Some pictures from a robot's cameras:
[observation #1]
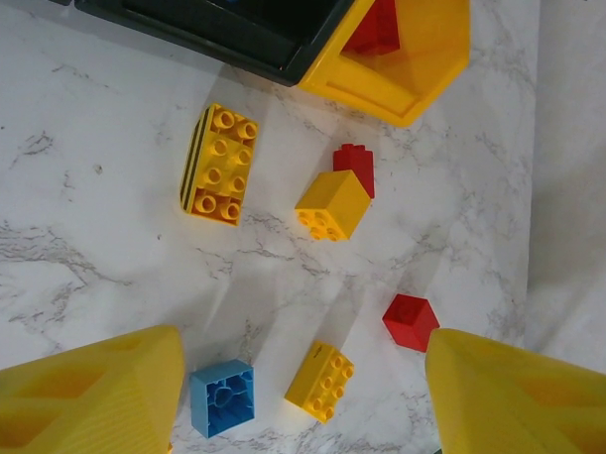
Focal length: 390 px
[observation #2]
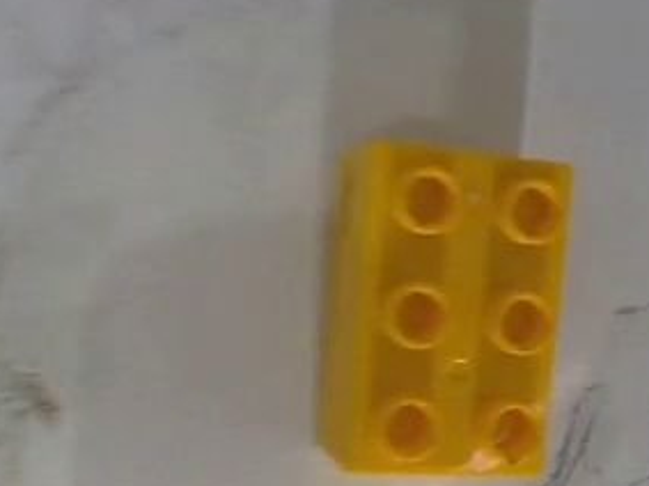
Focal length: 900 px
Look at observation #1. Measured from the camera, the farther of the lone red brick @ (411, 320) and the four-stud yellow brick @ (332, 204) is the lone red brick.
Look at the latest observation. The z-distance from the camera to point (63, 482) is 135 mm.
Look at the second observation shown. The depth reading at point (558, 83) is 155 mm.
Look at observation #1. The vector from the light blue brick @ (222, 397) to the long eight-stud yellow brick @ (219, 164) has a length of 136 mm.
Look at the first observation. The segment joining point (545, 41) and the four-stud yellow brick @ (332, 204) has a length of 593 mm.
